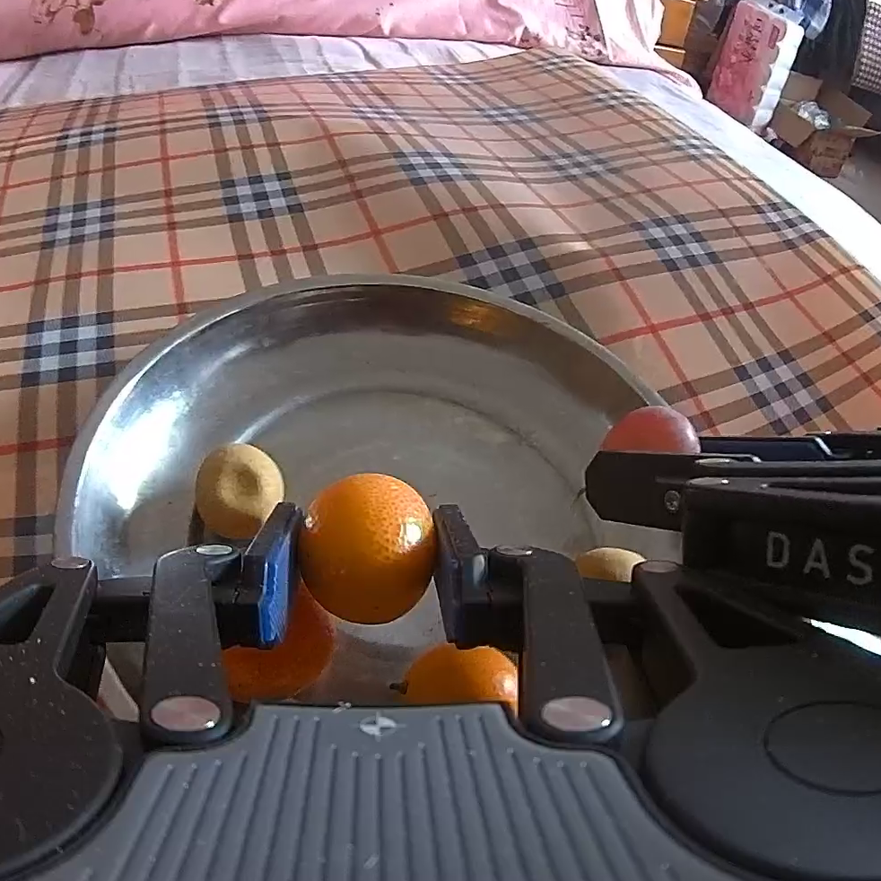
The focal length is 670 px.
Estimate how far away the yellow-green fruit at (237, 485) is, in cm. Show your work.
Physical span ≈ 2.9 cm
Edge pixels: (206, 526), (264, 452)
Span in pixels = √((264 - 206)² + (526 - 452)²) = 94 px
Distance = focal length · physical span / span in pixels = 670 · 2.9 / 94 = 20.7 cm
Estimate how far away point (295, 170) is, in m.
0.364
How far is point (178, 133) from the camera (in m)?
0.384
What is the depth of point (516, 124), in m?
0.456
